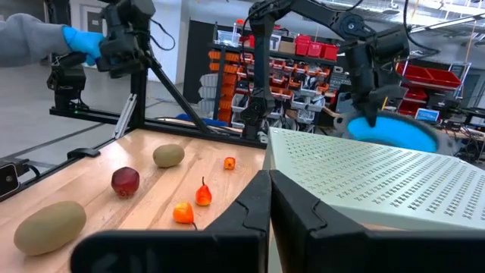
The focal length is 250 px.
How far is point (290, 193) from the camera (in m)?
0.08
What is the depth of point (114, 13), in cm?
53.3
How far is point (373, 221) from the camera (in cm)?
19.9
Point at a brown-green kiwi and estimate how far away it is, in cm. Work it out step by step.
Location: (53, 226)
Opposite edges: (40, 209), (59, 247)
Span in pixels = sqrt((59 - 40)^2 + (247 - 209)^2) = 42 px
True span: about 5.1 cm
Depth = focal length * true span / span in pixels = 250 * 5.1 / 42 = 30.4 cm
